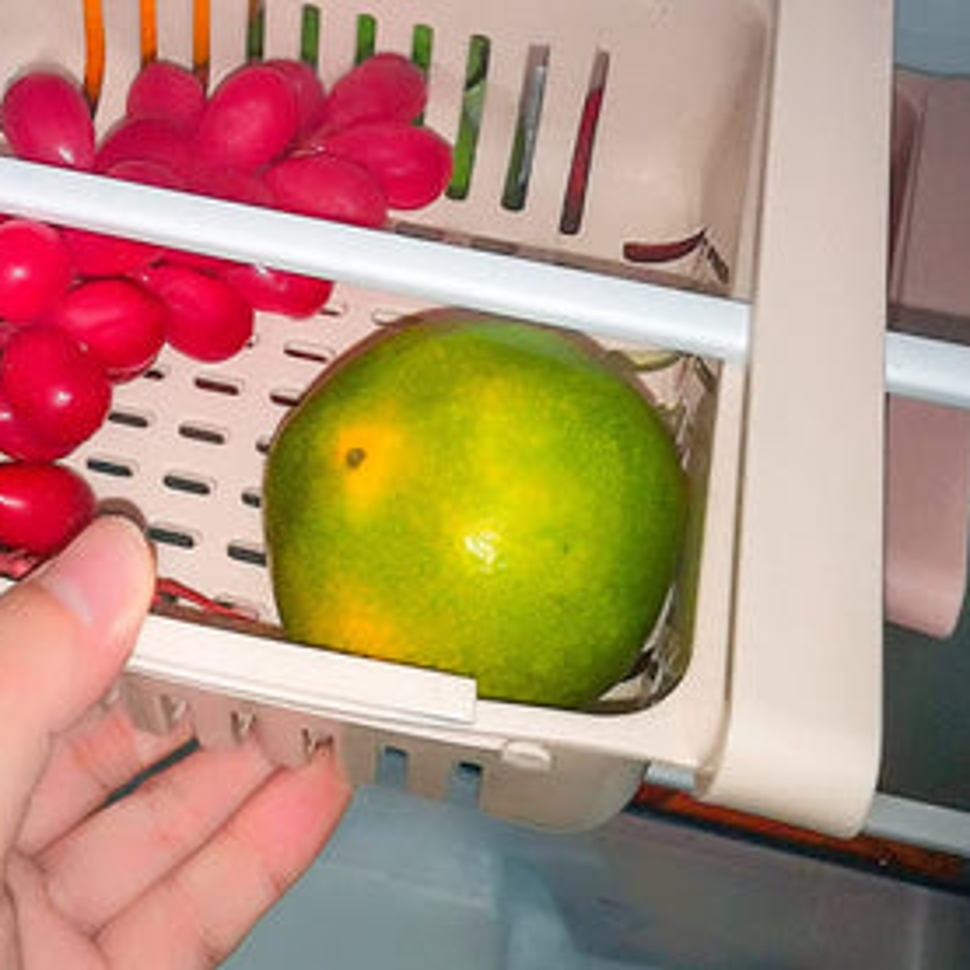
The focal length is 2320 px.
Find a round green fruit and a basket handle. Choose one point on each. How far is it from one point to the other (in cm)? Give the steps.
Round green fruit: pixel (477, 509), depth ≈ 35.6 cm
Basket handle: pixel (817, 414), depth ≈ 34.1 cm
Gap in the image plane ≈ 5.0 cm
Depth gap = 35.6 − 34.1 = 1.5 cm
Total distance = √(gap in the image plane² + depth gap²) = √(5.0² + 1.5²) = 5.2 cm
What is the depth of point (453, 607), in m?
0.355
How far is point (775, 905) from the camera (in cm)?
53.1
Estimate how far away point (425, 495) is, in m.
0.359
